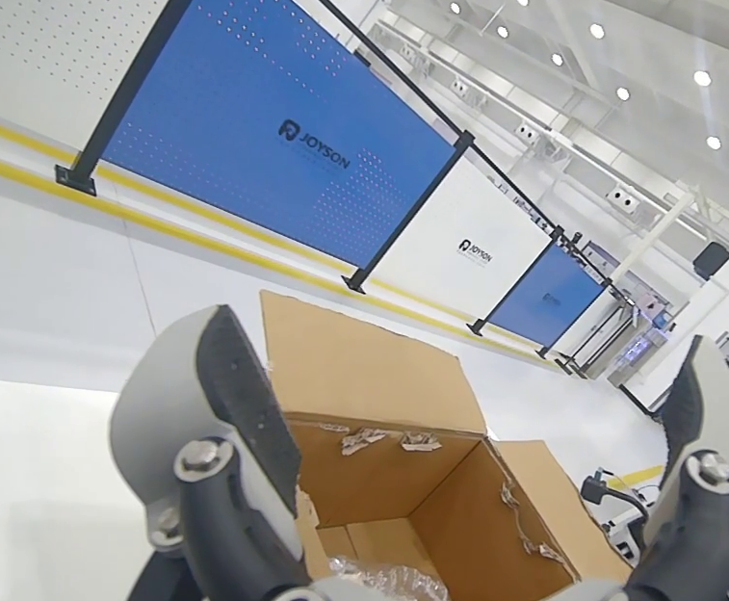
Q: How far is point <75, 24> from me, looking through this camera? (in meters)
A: 1.73 m from the camera.
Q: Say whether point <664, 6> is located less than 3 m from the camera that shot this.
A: no
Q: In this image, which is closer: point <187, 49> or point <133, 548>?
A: Point <133, 548> is nearer.
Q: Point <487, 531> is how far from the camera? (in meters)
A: Looks like 0.52 m.
